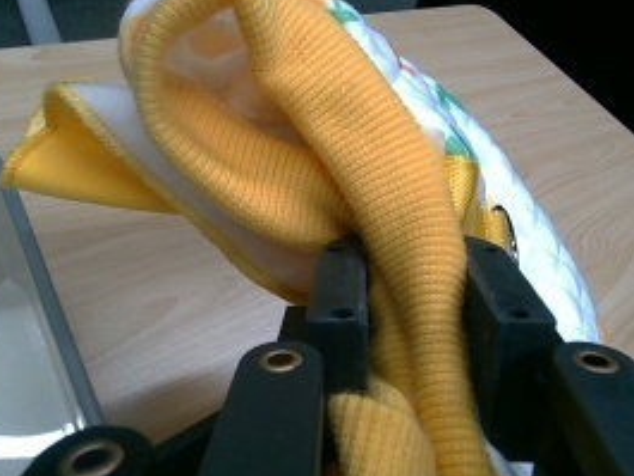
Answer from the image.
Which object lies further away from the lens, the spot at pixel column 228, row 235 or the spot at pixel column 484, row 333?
spot at pixel column 228, row 235
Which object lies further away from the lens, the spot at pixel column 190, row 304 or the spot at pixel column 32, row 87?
spot at pixel column 32, row 87
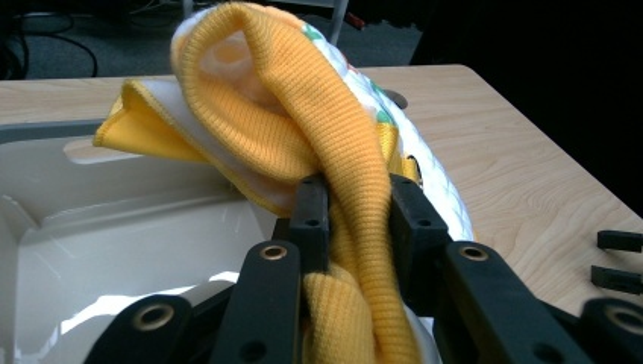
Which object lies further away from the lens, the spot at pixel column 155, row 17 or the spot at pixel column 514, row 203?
spot at pixel column 155, row 17
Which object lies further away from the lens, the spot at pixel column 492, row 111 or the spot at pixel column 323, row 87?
spot at pixel column 492, row 111
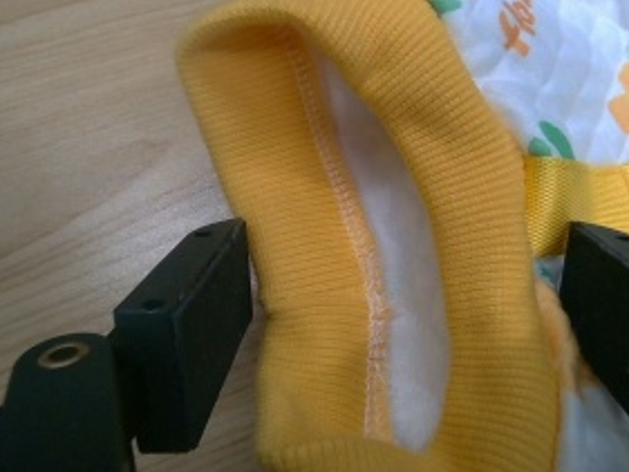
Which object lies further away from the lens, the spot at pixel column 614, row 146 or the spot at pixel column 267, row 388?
spot at pixel column 614, row 146
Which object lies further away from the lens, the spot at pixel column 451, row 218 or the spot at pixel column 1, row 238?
spot at pixel column 1, row 238
